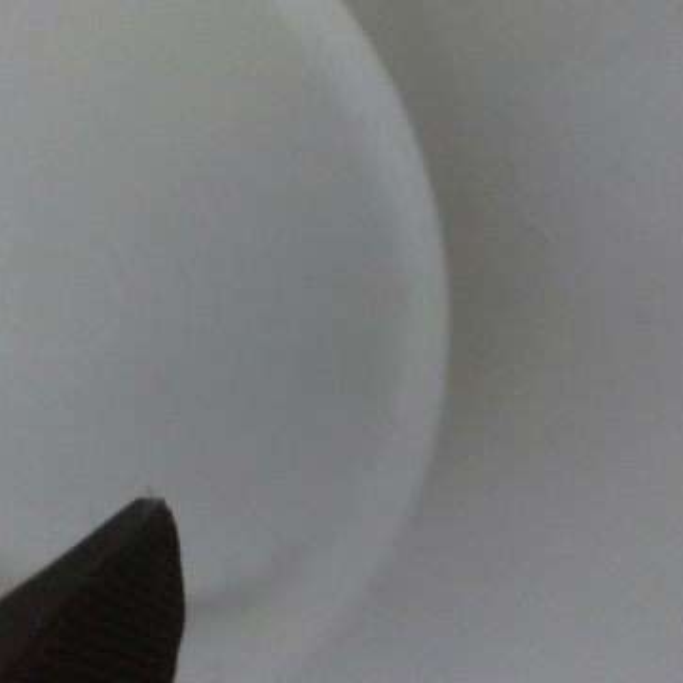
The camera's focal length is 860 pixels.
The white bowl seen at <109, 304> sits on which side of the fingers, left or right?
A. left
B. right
A

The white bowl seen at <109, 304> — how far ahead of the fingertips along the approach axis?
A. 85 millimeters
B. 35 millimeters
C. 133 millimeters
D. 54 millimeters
A

